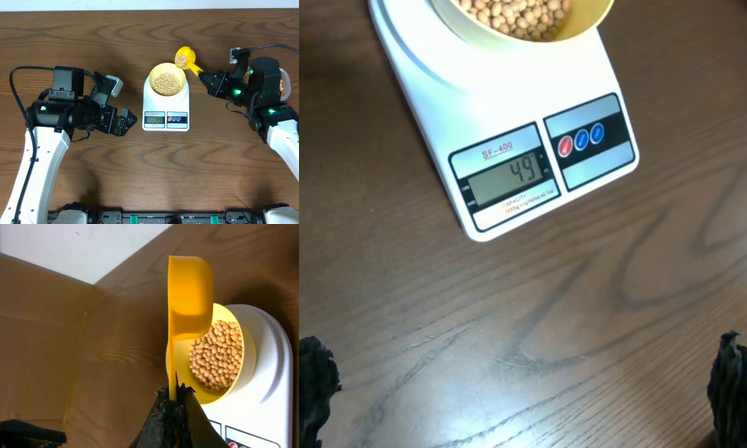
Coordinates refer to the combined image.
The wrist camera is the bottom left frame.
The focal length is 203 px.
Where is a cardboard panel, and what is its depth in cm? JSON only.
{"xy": [28, 342], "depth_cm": 79.0}
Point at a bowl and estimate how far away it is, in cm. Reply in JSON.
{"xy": [248, 358], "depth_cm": 20.1}
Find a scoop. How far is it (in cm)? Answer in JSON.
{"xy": [189, 292], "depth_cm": 11.3}
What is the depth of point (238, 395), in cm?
23.5
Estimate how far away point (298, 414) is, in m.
0.217
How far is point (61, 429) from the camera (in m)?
0.841
